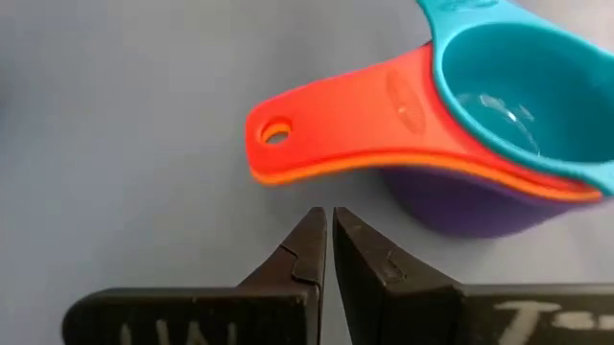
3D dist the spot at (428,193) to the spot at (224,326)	0.11 m.
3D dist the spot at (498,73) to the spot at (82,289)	0.19 m.
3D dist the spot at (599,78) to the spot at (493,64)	0.03 m.
